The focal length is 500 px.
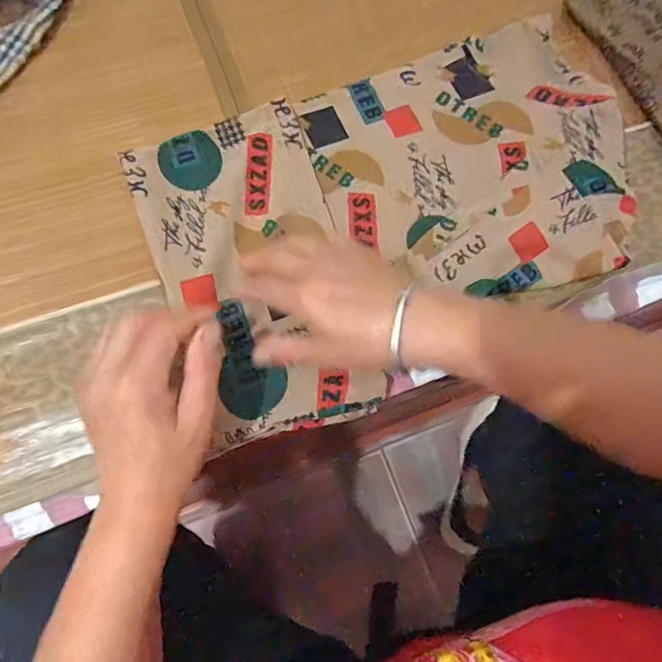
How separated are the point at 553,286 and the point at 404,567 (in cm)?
54.0

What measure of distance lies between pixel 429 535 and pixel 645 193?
0.572 metres

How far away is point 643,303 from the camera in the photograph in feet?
1.394

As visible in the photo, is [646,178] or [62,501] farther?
[646,178]

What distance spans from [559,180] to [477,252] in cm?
10.5

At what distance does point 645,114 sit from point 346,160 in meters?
0.283

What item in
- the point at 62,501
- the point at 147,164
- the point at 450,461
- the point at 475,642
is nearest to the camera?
the point at 475,642

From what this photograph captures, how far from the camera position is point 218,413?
0.353m

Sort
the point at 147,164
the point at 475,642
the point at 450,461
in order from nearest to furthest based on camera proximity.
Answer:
the point at 475,642 → the point at 147,164 → the point at 450,461

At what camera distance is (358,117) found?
440 millimetres

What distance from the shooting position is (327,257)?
1.106 ft

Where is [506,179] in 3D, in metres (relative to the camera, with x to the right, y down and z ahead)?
(0.153, -0.132, 0.431)

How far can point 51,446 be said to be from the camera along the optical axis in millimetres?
359

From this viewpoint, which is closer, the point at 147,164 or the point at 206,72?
the point at 147,164

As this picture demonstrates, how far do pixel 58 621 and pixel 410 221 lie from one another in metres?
0.364

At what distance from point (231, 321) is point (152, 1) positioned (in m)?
0.342

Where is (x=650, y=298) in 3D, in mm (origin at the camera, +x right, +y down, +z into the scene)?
(274, -28, 427)

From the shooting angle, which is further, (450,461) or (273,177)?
(450,461)

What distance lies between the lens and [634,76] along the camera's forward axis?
451 mm

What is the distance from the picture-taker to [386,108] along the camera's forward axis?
17.57 inches

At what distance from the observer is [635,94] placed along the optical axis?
45.7 cm

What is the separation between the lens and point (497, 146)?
0.441m

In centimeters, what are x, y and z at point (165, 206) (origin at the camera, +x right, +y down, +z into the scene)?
(-13.5, -10.2, 40.2)
